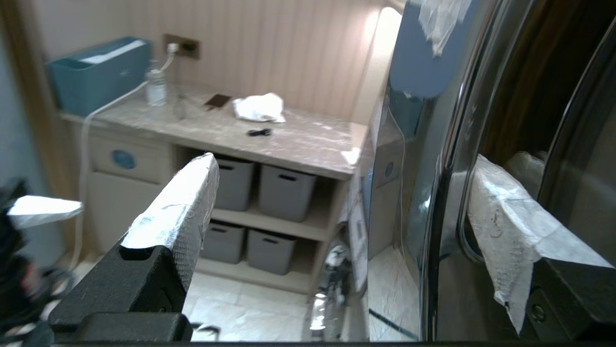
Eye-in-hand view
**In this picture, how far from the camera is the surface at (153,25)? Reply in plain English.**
From the viewpoint of this photo, the surface at (153,25) is 144.3 centimetres away.

